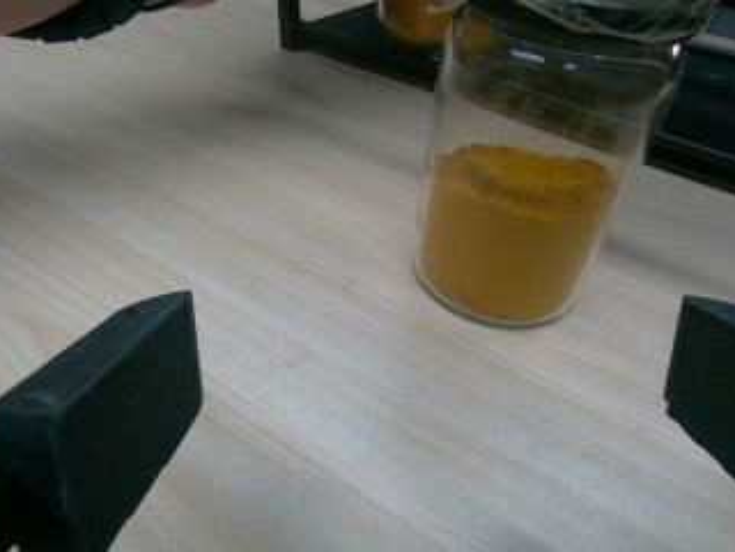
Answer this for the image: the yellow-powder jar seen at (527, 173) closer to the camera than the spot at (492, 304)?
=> Yes.
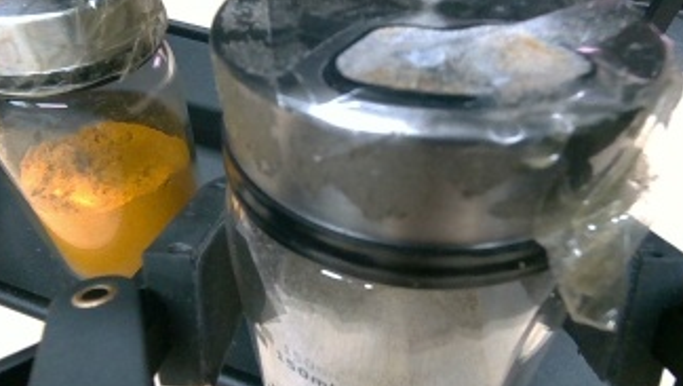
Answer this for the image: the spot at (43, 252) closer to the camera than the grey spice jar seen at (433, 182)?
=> No.
